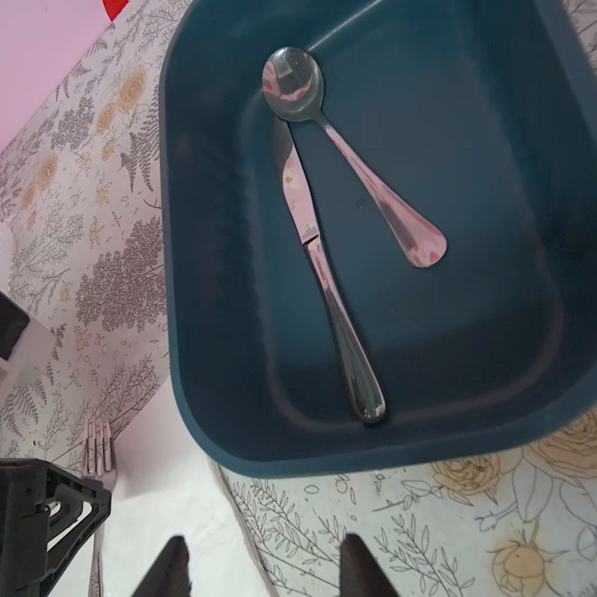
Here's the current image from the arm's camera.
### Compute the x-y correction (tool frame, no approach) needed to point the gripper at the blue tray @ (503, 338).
Move the gripper 9.9 cm right and 1.6 cm up.

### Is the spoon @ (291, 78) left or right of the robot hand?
Right, no doubt.

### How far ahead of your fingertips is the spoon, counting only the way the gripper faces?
20.2 cm ahead.

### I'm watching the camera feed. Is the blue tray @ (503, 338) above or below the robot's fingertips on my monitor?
The blue tray @ (503, 338) appears above the robot's fingertips in the picture.

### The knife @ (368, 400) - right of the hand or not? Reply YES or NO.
YES

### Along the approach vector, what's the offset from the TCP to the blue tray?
Roughly 7.8 cm ahead of the tips.

